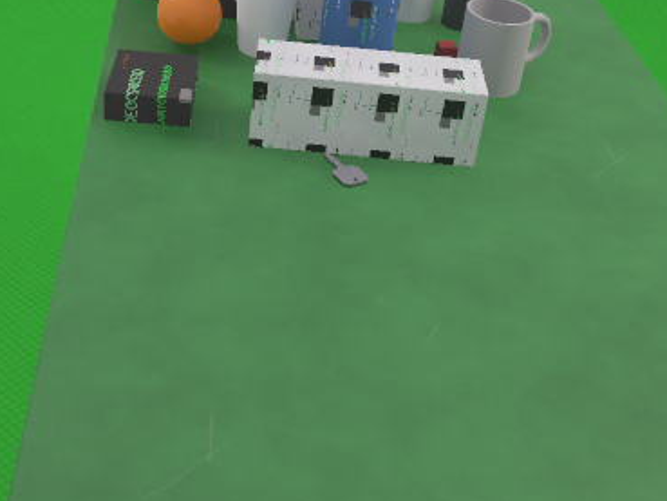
<question>Depth estimate for the point at (170,359), please.</question>
<answer>It's roughly 27.6 in from the lens.</answer>
<question>depth of the point at (80,62)</question>
<answer>Its depth is about 108.7 in.</answer>
<question>What's the length of the vector from the point at (478,85) to the point at (432,89)?</question>
<answer>Estimated: 1.6 in.</answer>
<question>Please determine how far apart the point at (170,359) and the point at (380,53) are.</question>
<answer>About 14.5 in.</answer>
<question>Quick check: how far is the point at (80,62) from the point at (196,22)?</question>
<answer>Somewhere around 72.0 in.</answer>
<question>Depth check: which is nearer the camera, the point at (432,89) or the point at (196,22)?</question>
<answer>Going with the point at (432,89).</answer>
<question>Quick one: depth of the point at (478,85)?</question>
<answer>About 35.6 in from the camera.</answer>
